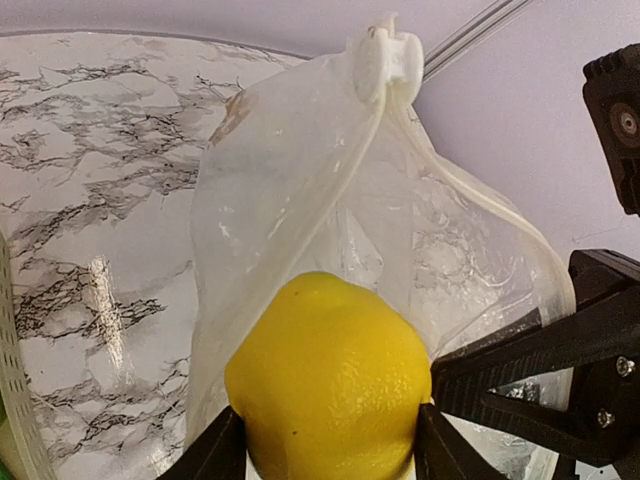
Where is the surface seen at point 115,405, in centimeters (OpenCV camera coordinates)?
(-15.1, 11.4, 19.1)

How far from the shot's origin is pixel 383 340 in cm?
8.3

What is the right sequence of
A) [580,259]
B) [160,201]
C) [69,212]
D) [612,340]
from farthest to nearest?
[160,201], [69,212], [580,259], [612,340]

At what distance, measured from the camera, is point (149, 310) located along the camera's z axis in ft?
0.77

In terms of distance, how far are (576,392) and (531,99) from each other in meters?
0.60

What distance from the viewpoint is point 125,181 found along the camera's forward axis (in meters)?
0.25

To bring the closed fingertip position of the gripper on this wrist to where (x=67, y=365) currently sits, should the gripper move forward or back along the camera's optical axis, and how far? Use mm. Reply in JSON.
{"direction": "forward", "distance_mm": 87}

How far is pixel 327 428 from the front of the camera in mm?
73

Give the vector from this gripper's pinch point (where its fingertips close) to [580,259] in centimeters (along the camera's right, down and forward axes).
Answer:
(11.2, -4.7, 2.8)

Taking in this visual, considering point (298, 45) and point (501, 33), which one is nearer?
point (298, 45)

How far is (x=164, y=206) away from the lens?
10.63 inches

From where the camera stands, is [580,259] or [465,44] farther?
[465,44]

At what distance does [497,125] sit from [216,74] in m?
0.51

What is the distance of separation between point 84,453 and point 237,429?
189mm

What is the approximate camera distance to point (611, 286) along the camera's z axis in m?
0.09

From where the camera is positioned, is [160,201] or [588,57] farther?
[588,57]

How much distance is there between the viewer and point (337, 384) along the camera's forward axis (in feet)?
0.25

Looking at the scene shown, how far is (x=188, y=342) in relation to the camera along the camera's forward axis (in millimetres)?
244

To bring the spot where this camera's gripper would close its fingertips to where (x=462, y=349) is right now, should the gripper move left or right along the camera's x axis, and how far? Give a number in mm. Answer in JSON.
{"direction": "right", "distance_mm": 44}

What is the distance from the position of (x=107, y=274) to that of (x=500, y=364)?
25.8cm

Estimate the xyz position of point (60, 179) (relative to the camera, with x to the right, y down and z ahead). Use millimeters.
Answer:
(-220, -56, 216)

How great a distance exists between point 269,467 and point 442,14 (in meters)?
0.68

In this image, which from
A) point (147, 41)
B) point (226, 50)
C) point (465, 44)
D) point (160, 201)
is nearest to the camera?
point (160, 201)

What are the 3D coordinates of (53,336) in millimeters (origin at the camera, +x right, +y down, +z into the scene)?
(-194, 64, 180)

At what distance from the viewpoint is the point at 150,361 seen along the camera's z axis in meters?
0.22

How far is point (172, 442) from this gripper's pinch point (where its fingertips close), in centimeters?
18.6

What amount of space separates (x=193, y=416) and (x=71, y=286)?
13.5cm
